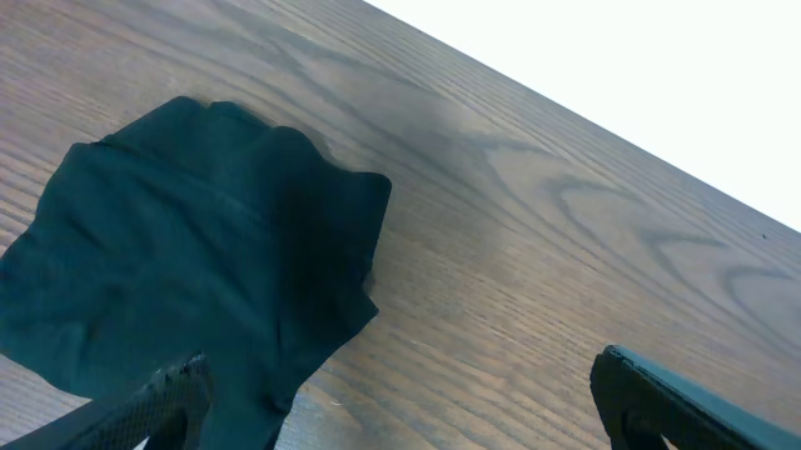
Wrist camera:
Query: How big is the sideways gap from the hand to the dark teal garment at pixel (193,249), and which way? Use inches.
Result: 4.9 in to the left.
Query: Give the along-axis distance from the fingertip plane to the dark teal garment. Use inches.
Result: 5.4 in.
